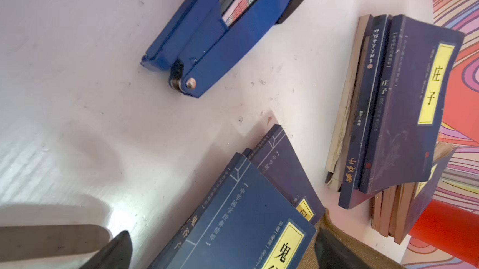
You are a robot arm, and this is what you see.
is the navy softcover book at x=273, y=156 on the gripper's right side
Yes.

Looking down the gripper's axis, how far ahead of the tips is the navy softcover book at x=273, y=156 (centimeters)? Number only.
7.9

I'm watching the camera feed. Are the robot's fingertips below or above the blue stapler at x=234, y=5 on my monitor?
Below.

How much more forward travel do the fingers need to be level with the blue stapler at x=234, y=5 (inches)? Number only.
2.9

